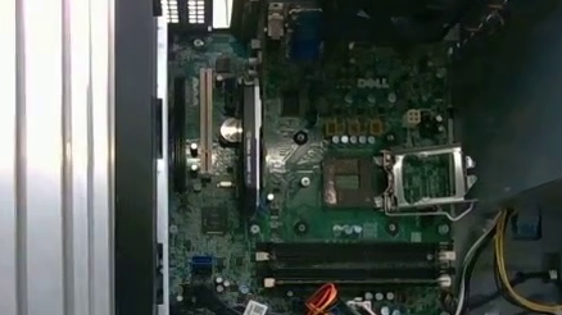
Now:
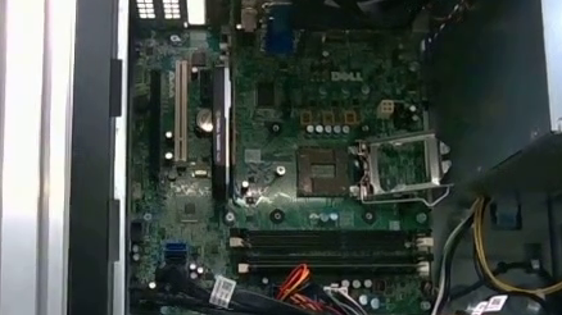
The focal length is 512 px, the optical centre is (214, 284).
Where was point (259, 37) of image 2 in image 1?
[284, 42]
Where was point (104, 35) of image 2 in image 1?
[144, 74]
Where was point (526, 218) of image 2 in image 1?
[546, 228]
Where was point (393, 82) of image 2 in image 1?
[419, 89]
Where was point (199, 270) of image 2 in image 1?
[225, 284]
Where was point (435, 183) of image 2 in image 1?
[459, 198]
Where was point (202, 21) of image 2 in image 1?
[226, 25]
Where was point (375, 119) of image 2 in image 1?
[400, 128]
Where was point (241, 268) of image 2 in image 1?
[267, 282]
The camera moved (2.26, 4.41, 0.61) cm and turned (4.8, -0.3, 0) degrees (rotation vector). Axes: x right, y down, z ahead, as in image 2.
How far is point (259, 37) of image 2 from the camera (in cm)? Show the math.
Same point in image 1: (284, 42)
Lens distortion: small
With the camera's turn undone = (284, 42) rotated by (-4.8, 0.3, 0) degrees = (284, 92)
Shift in y = 92 - 37 = 55 px
Pixels from centre = 92 - 284 = -192 px
Depth = (focal length * move down - pixels from centre * move ahead) / shift = (512 * 4.41 - (-192) * 0.61) / 55 = (2257.92 - (-117.12)) / 55 = 2375.04 / 55 = 43.2 cm
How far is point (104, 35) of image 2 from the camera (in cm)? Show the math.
Same point in image 1: (144, 74)
Lens distortion: small
With the camera's turn undone = (144, 74) rotated by (-4.8, 0.3, 0) degrees = (149, 123)
Shift in y = 123 - 35 = 88 px
Pixels from centre = 123 - 284 = -161 px
Depth = (focal length * move down - pixels from centre * move ahead) / shift = (512 * 4.41 - (-161) * 0.61) / 88 = (2257.92 - (-98.21)) / 88 = 2356.13 / 88 = 26.8 cm
